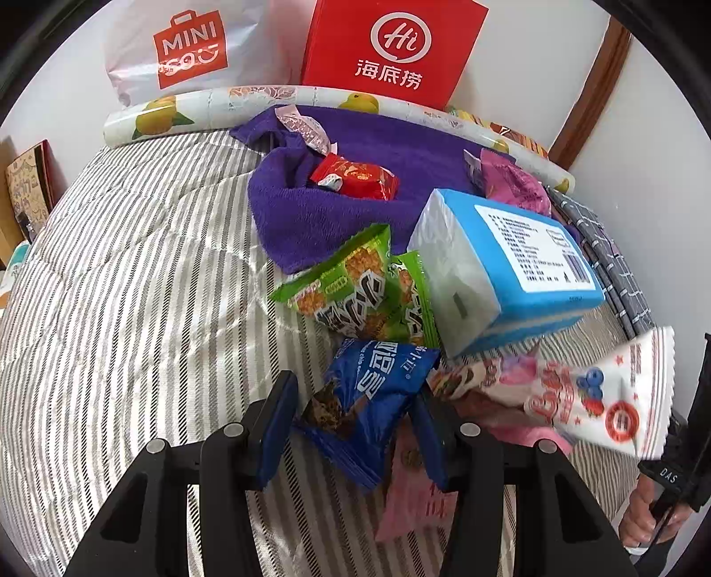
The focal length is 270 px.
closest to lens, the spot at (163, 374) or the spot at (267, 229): spot at (163, 374)
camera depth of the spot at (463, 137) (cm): 31.9
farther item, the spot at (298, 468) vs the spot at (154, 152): spot at (154, 152)
